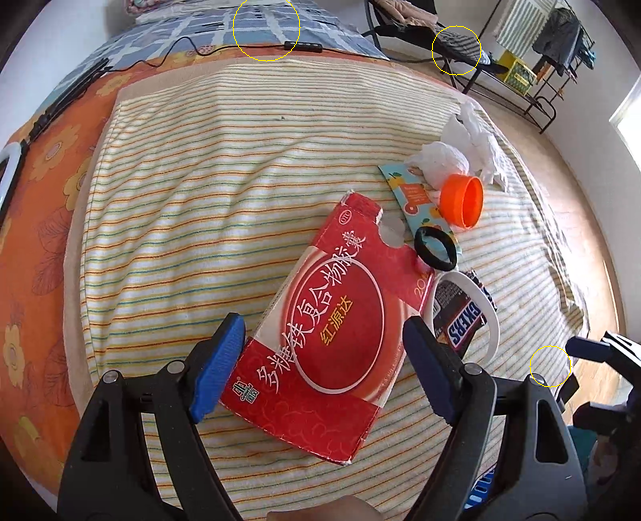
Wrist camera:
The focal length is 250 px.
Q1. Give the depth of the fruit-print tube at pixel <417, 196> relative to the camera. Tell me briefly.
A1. I'd say 18.7 centimetres.

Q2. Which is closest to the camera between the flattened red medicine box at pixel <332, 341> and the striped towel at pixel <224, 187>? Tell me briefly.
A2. Closer: the flattened red medicine box

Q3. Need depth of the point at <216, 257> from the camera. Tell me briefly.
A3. 13.9 centimetres.

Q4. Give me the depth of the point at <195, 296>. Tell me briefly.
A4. Depth: 12.8 centimetres.

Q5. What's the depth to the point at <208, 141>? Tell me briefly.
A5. Its depth is about 17.2 centimetres.

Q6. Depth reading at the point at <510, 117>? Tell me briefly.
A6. Close to 140.7 centimetres.

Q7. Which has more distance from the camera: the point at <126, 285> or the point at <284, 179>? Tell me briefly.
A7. The point at <284, 179>, it's more distant.

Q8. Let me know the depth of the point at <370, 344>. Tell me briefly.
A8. The depth is 11.8 centimetres.

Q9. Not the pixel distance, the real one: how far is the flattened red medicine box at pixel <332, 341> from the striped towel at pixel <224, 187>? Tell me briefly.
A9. The distance is about 12.2 centimetres.

